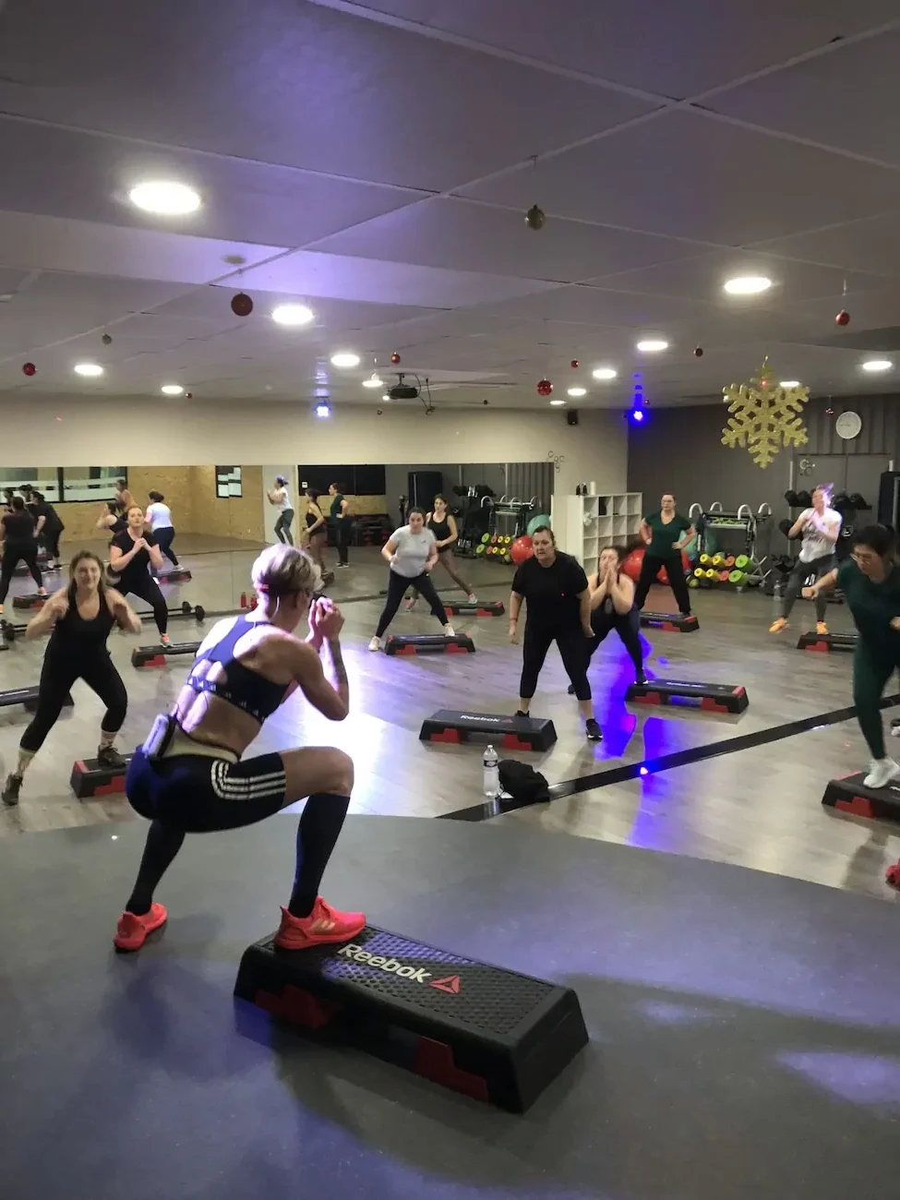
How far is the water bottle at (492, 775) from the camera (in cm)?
465.6
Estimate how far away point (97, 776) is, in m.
4.66
